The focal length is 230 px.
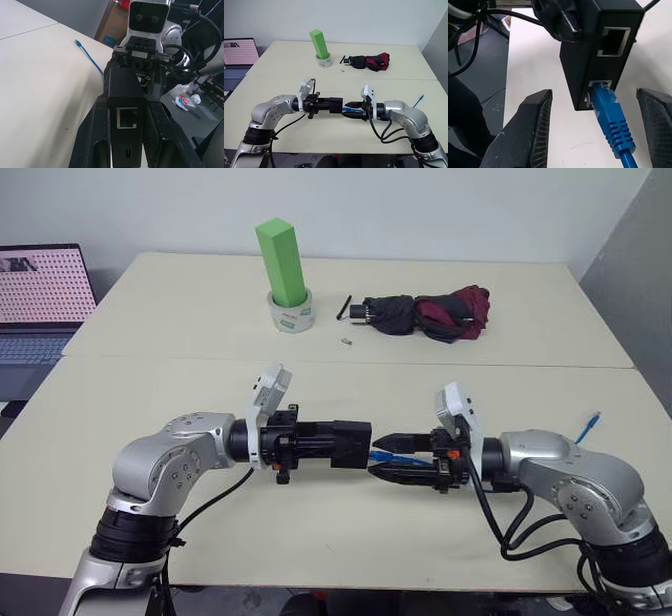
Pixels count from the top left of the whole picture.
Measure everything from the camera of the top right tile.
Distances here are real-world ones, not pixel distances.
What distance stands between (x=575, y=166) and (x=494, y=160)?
0.507ft

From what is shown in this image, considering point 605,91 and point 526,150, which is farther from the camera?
point 605,91

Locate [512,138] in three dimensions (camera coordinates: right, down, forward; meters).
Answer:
(-0.013, 0.015, 0.067)

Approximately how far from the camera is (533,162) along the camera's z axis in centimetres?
6.4

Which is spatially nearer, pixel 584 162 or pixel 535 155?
pixel 535 155

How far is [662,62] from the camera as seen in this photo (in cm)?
24.2

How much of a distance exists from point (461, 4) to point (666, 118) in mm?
243

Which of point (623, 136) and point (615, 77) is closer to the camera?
point (623, 136)

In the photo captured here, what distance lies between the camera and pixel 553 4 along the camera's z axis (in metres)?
0.113

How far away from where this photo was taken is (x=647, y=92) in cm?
9.4

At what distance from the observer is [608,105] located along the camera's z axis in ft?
0.358

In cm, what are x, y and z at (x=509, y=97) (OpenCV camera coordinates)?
(-6.4, 1.7, 30.3)

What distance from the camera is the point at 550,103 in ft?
0.350

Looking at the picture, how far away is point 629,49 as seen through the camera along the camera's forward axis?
0.353 feet

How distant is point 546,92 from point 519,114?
0.027m

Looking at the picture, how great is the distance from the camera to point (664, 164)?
0.072 m
